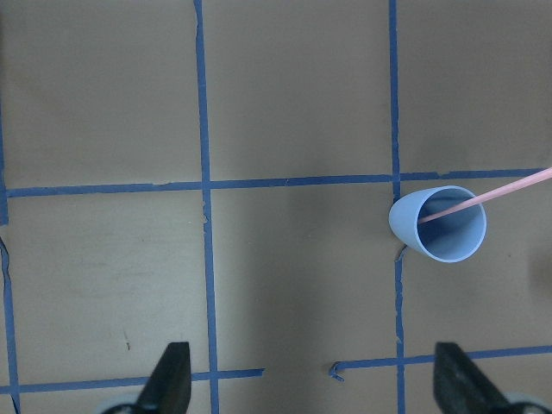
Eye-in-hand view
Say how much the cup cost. I can't tell the cup's price from a photo.
Camera-to-cup seen at (436, 227) range (millimeters)? Number only. 489
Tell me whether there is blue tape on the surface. Yes, strips of blue tape form a grid on the surface.
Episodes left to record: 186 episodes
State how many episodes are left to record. 186 episodes
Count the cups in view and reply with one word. One
